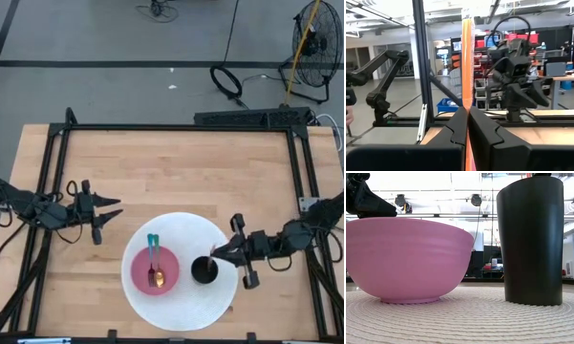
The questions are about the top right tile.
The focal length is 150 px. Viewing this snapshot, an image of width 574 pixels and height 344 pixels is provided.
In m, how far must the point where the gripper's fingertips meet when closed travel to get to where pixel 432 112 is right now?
0.581

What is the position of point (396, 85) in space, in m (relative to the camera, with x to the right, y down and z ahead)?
(-2.231, -0.008, 5.231)

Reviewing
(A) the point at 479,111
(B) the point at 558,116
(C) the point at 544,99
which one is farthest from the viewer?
(B) the point at 558,116

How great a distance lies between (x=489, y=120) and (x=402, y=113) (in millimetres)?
3344

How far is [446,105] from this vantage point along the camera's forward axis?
246.5 cm

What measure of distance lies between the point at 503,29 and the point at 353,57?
4745mm

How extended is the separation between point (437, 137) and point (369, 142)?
2.583 meters

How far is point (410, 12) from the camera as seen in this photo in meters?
4.328

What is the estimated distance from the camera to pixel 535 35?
6.721 feet

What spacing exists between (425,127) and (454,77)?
2260 mm

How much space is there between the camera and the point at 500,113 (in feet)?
2.477

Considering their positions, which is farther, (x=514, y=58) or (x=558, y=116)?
(x=558, y=116)

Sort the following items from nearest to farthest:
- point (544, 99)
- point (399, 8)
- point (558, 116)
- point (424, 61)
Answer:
point (544, 99), point (424, 61), point (558, 116), point (399, 8)

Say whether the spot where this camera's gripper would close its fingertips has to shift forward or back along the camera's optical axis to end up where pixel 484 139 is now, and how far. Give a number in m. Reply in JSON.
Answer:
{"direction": "back", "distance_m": 0.043}

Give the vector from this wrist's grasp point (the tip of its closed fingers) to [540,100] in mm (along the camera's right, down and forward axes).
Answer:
(187, 17, 266)

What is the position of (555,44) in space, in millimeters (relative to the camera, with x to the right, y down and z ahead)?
(2585, -1108, 4323)

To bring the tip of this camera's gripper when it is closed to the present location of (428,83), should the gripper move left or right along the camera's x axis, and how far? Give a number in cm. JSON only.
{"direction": "left", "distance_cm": 13.7}

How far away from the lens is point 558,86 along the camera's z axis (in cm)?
235.4

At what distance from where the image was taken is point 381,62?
0.674m

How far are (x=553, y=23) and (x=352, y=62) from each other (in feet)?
20.294

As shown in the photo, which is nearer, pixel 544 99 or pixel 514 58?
pixel 544 99

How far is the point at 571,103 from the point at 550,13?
2.788 metres

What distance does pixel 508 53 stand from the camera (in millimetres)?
452

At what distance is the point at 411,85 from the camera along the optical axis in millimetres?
5258

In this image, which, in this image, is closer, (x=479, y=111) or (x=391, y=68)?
(x=479, y=111)

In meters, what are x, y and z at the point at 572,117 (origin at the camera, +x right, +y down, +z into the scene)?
(0.462, 0.131, 0.657)

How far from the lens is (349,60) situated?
4.683 metres
